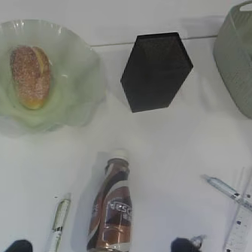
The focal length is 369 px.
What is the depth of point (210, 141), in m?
0.65
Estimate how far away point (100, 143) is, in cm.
60.5
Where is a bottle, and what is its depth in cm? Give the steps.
Position in the image: (110, 213)
Edge pixels: (92, 204), (131, 208)
Size in pixels = √((131 − 92)² + (208 − 204)²) = 39 px
True size ≈ 5.5 cm
Depth = focal length × true size / size in pixels = 369 × 5.5 / 39 = 52.0 cm
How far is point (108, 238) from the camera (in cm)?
47.9
